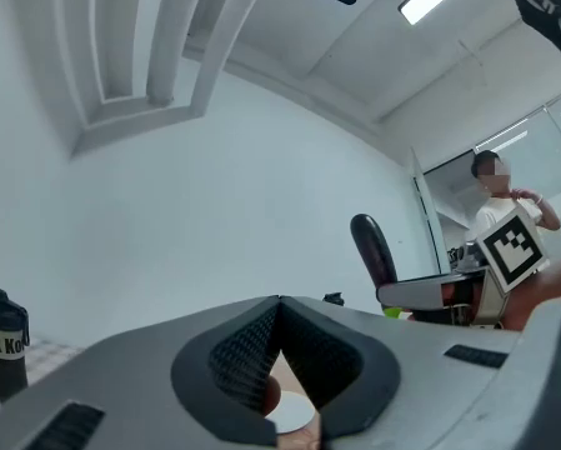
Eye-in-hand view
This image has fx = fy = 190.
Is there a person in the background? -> Yes, someone is over on the right side of the room.
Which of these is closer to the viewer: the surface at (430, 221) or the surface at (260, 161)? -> The surface at (260, 161)
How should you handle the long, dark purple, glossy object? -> Grip it gently around its middle, since its smooth surface may slip and could bruise if squeezed hard.
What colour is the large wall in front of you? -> The wall is white.
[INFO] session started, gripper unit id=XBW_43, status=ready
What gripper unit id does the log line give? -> XBW_43
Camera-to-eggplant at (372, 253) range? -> 0.25 m
